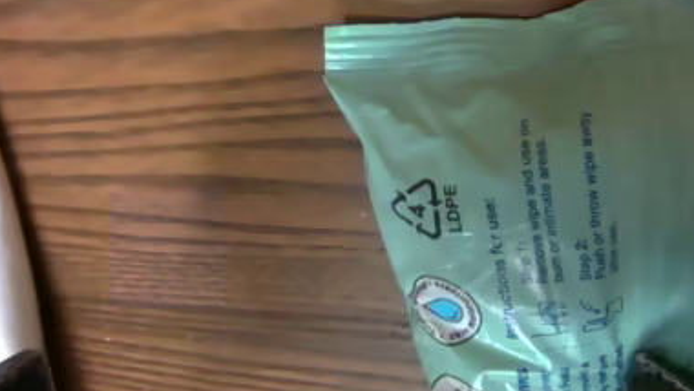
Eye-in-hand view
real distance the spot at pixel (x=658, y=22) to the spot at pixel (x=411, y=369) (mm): 85
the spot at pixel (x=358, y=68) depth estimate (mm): 104
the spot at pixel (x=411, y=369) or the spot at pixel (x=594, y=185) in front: spot at pixel (x=594, y=185)
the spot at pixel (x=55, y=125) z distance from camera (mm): 134
